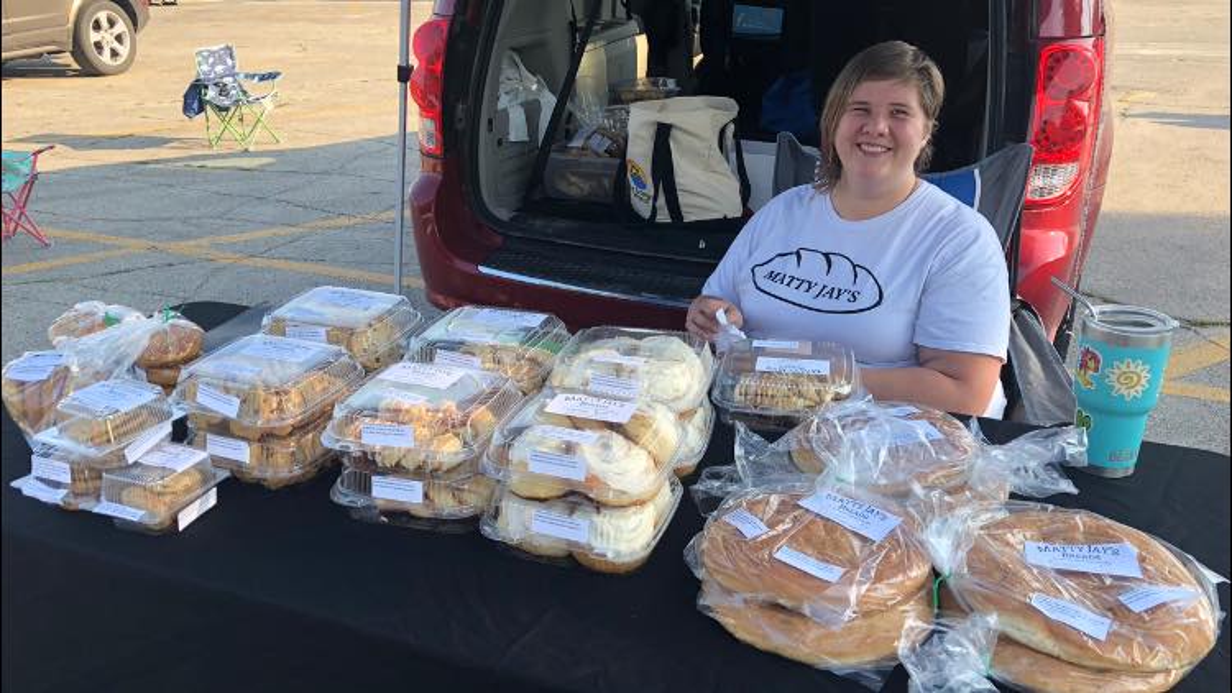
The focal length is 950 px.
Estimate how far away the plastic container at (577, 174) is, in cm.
360.7
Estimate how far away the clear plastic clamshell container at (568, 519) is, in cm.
123.7
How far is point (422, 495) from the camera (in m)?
1.341
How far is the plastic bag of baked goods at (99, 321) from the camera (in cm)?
180.2
